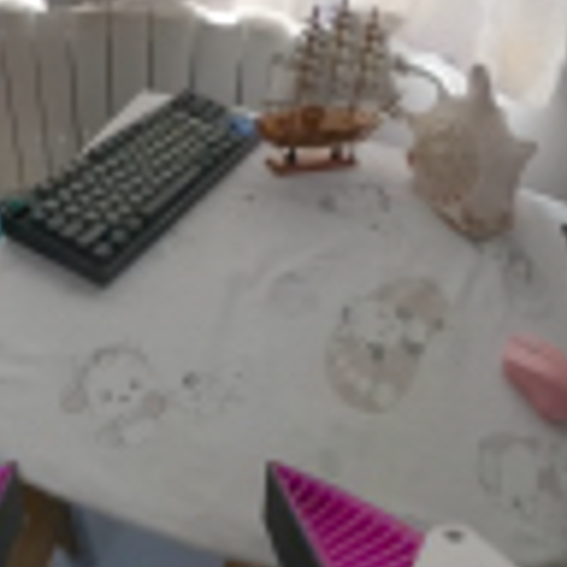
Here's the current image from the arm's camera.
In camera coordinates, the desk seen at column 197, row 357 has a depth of 42 centimetres.
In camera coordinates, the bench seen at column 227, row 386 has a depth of 41 centimetres.
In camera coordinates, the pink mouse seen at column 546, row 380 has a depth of 45 centimetres.
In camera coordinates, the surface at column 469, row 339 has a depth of 51 centimetres.
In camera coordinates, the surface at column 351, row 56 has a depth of 58 centimetres.
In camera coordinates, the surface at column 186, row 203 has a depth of 55 centimetres.
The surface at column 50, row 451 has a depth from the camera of 33 centimetres.
